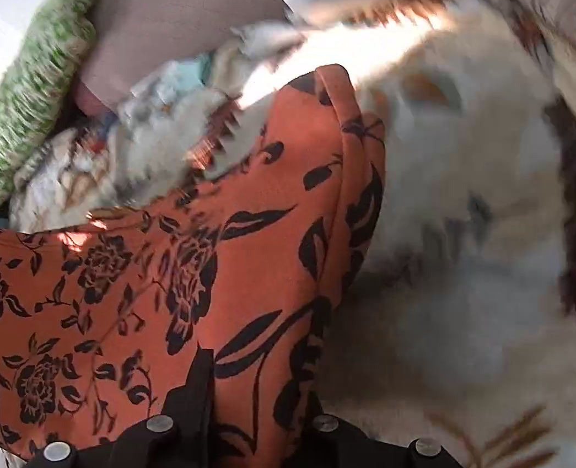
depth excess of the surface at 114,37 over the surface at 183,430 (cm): 40.1
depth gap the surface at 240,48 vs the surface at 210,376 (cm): 33.5
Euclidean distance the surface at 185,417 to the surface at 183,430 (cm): 0.5
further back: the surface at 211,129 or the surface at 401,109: surface at 211,129
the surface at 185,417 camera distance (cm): 7.4
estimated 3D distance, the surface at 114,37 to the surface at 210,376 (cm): 61.7
